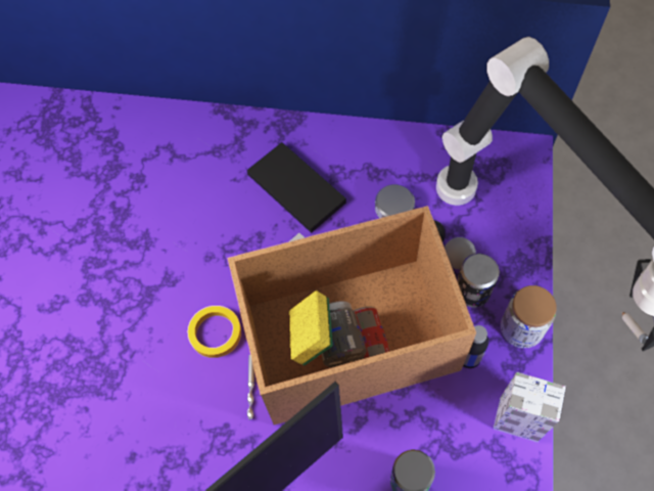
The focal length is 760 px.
The ball at pixel (459, 251) — depth (metres)? No need to be exact. Just the number.
1.5
distance point (616, 167) and the can at pixel (393, 201)
(Unit: metres) No need to be exact. Just the number.
0.6
How far off is point (262, 312) from whoever took this picture (metres)? No need to be exact. Just the number.
1.6
camera to the can at pixel (393, 201) distance pls
(Unit: metres) No need to be exact. Just the number.
1.6
What distance is there between the ball at pixel (459, 251) and point (262, 312) (metres)? No need to be exact. Just the number.
0.4
How far back from the lens is point (127, 79) (metres)? No need to be exact. Just the number.
1.8
